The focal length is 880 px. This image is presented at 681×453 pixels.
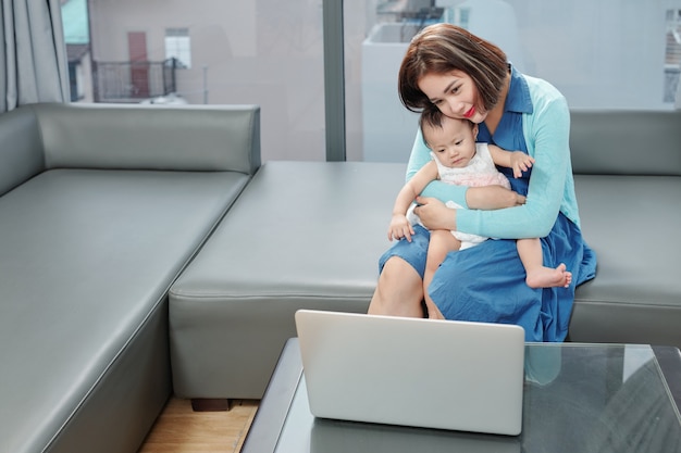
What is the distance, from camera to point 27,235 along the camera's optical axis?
97.1 inches

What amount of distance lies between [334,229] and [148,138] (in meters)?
0.94

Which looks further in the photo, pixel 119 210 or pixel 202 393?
pixel 119 210

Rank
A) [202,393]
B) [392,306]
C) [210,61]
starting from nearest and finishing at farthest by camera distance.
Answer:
[392,306] < [202,393] < [210,61]

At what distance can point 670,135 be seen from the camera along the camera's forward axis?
293 centimetres

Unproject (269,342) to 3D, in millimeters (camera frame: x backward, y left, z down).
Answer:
(-2205, 178, 291)

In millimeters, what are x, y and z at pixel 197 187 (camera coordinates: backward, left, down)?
(-2898, 469, -128)

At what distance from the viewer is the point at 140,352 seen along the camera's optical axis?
2010 millimetres

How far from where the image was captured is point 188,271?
88.7 inches

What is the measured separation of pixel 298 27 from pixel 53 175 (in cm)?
111

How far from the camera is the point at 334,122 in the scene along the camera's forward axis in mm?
3486

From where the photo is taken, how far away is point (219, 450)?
6.94 ft

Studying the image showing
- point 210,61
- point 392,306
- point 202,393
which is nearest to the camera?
point 392,306

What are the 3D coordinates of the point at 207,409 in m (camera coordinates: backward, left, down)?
(-2.30, 0.35, 0.48)

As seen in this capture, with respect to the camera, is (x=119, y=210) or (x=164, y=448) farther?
(x=119, y=210)

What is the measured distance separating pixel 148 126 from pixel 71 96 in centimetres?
81

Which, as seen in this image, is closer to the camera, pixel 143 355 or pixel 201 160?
pixel 143 355

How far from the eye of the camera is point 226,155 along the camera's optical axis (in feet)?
10.1

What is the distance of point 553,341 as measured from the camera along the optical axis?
1987 millimetres

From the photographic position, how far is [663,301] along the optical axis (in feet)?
6.72

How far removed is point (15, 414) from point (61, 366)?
174 millimetres

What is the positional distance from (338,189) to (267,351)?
33.4 inches

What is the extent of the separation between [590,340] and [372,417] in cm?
85
